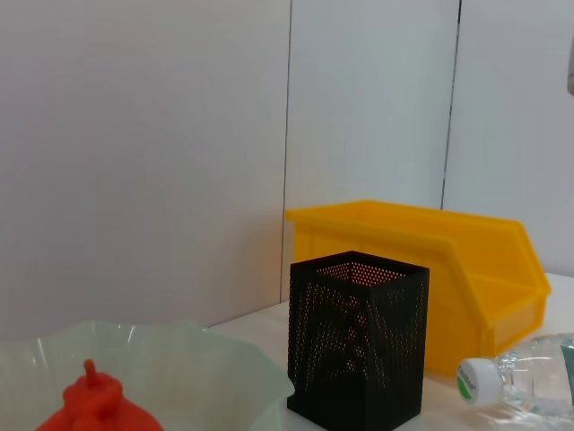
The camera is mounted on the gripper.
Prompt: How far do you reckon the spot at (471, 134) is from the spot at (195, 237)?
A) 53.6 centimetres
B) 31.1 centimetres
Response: A

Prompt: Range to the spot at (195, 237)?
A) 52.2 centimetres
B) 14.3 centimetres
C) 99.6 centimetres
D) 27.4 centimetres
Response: A

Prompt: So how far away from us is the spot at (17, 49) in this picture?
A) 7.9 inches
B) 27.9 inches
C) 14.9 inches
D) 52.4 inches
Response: C

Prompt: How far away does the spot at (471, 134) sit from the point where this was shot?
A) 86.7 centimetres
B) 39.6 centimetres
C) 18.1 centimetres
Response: A

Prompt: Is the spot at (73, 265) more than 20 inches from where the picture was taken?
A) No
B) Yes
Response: A

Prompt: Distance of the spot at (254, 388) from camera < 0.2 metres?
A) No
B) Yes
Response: A

